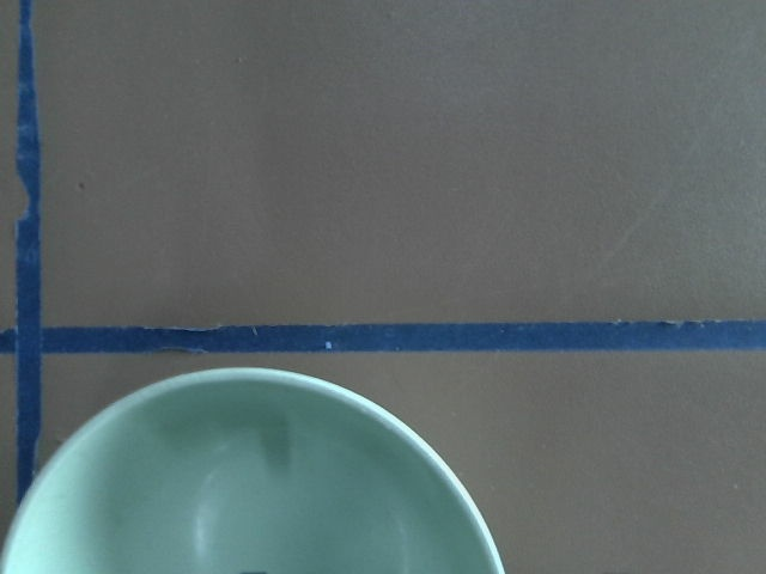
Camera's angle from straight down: 5 degrees
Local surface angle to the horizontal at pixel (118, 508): 50 degrees
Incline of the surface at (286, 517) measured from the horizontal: 4 degrees
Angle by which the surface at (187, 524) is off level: 29 degrees
